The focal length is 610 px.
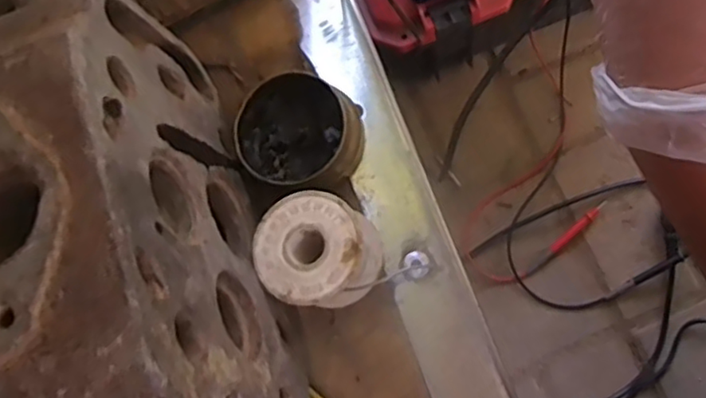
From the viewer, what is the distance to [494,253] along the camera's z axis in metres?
0.646

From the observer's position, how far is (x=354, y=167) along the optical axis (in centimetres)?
36.8

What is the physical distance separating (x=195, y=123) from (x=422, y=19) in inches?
11.17

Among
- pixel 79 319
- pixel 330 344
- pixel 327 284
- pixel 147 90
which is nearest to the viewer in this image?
pixel 79 319

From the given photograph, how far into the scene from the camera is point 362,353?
34.7 cm

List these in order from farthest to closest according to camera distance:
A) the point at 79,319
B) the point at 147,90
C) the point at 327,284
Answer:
the point at 327,284, the point at 147,90, the point at 79,319

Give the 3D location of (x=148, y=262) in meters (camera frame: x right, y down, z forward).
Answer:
(-0.068, 0.020, 0.228)

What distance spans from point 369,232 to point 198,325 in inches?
5.05

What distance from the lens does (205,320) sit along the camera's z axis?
0.249 metres

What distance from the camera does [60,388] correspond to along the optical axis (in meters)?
0.209

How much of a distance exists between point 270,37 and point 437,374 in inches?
8.96

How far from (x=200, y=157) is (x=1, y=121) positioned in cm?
8.9

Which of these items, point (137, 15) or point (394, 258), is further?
point (394, 258)

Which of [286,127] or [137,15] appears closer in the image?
[137,15]

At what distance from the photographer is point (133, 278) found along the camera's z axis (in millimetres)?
215

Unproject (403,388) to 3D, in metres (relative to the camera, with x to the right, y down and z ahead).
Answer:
(0.029, 0.101, 0.340)

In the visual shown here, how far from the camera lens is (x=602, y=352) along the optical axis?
61.7cm

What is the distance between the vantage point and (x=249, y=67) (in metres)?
0.395

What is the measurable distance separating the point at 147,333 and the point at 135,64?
123mm

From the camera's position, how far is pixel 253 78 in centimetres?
39.3

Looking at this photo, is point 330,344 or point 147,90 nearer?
point 147,90

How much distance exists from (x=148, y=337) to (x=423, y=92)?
1.734 feet

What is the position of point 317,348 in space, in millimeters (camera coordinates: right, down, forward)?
(-17, 81, 354)
